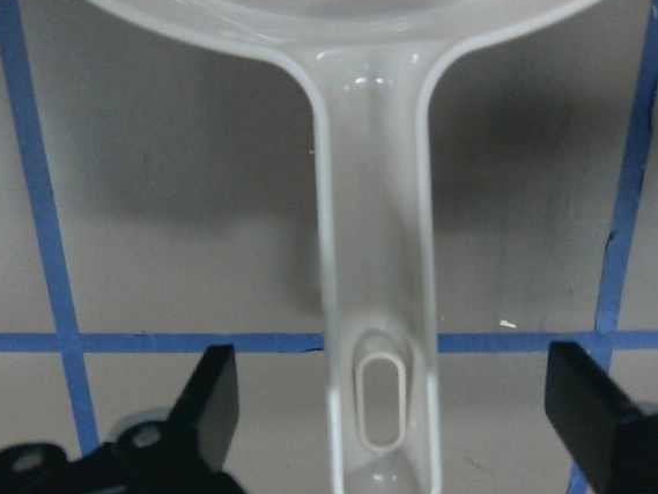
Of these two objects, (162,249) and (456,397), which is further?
(456,397)

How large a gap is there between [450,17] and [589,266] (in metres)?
0.117

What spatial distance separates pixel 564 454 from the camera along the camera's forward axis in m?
0.257

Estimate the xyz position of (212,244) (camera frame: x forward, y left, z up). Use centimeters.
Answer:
(22.6, 4.8, 0.1)

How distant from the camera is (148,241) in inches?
8.92

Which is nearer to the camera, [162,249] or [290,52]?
[290,52]

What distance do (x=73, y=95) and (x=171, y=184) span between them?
4.8cm

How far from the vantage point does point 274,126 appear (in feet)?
0.689

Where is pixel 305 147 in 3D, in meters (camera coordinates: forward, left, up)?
(0.212, 0.009, 0.039)

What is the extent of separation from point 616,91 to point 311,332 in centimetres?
15.7

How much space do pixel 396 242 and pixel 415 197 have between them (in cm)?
1.8

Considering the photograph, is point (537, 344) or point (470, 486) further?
point (470, 486)

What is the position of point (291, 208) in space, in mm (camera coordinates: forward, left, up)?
(220, 15, 16)

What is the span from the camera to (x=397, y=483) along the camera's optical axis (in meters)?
0.195

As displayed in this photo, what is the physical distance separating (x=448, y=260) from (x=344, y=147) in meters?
0.069

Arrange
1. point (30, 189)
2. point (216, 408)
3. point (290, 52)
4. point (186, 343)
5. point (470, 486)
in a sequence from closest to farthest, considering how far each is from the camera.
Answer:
1. point (216, 408)
2. point (290, 52)
3. point (30, 189)
4. point (186, 343)
5. point (470, 486)

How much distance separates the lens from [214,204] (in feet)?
0.724

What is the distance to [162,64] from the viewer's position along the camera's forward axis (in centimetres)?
20.4

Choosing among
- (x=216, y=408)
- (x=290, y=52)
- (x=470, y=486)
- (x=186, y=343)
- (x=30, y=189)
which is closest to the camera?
(x=216, y=408)

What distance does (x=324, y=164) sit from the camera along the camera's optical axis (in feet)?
0.641

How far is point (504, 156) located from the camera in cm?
21.1

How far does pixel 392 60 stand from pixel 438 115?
3.1cm

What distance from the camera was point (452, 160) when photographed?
0.697ft
